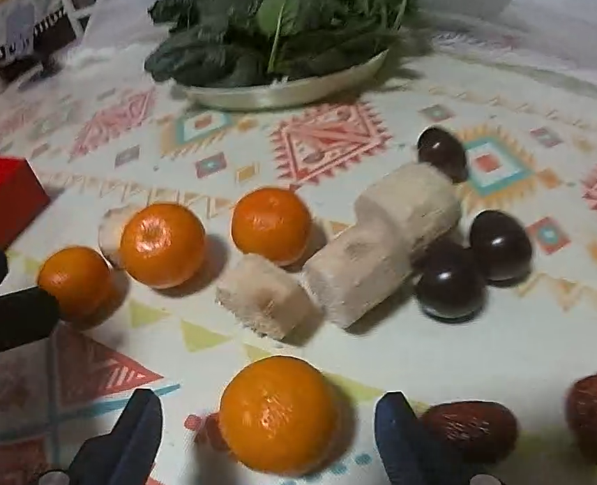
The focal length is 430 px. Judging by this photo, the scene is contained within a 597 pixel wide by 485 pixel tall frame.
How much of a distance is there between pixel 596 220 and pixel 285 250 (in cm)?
15.4

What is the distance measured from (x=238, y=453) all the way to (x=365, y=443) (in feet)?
0.136

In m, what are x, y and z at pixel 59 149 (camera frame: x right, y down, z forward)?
(-0.190, -0.079, 0.302)

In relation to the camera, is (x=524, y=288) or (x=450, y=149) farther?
(x=450, y=149)

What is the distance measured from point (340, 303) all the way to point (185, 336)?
0.065 m

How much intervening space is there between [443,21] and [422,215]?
242mm

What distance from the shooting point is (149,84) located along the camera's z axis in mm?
358

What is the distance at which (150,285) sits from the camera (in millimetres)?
168

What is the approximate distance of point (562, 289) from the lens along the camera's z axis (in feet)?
0.497

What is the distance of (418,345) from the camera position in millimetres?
146

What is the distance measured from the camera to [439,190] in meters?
0.155

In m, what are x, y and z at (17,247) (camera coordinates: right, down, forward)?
(-0.171, -0.001, 0.223)

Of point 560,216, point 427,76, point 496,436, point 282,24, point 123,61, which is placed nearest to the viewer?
point 496,436

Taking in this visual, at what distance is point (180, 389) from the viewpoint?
0.145 metres

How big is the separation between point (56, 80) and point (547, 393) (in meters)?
0.571

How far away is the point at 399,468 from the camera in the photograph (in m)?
0.088

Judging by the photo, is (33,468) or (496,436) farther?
(33,468)

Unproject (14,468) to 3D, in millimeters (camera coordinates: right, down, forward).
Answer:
(-112, 87, 125)

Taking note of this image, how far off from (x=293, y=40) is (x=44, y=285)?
208 mm

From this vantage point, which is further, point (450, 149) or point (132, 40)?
point (132, 40)

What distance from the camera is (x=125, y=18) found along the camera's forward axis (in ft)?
1.481

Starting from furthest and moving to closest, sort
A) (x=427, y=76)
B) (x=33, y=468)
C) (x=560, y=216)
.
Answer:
(x=427, y=76), (x=560, y=216), (x=33, y=468)

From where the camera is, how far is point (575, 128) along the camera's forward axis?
0.231 meters
